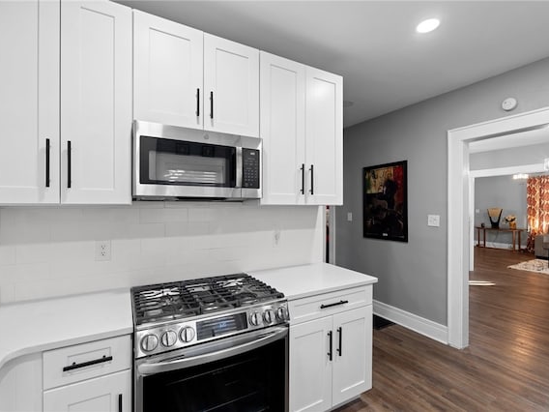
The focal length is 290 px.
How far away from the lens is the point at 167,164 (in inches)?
66.0

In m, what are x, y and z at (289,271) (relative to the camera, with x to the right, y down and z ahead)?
(0.12, 0.52, 2.35)

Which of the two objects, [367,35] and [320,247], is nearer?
[367,35]

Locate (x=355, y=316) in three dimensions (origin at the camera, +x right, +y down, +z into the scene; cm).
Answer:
(57, 78, 205)

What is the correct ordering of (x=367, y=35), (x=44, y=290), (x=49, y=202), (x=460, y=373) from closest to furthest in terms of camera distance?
(x=49, y=202)
(x=44, y=290)
(x=367, y=35)
(x=460, y=373)

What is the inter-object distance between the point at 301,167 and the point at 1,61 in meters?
1.69

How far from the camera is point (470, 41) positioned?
6.93ft

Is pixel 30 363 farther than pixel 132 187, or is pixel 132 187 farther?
pixel 132 187

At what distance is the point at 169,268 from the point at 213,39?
152 cm

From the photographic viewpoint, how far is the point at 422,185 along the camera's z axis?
3.31 m

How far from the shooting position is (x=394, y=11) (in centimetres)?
181

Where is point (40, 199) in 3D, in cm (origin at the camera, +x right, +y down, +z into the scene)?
(-112, -3, 142)

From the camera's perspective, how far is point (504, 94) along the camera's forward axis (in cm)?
259

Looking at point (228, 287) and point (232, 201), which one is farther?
point (232, 201)

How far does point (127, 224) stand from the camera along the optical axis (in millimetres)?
1909

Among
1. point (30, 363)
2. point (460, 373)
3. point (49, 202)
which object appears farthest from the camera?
point (460, 373)

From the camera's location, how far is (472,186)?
9.00 metres

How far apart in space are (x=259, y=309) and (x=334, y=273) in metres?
0.87

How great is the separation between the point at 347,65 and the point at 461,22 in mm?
860

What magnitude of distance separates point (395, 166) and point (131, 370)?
3364 millimetres

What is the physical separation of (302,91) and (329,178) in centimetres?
69

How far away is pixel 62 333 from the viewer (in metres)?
1.26

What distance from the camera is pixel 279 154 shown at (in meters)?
2.09
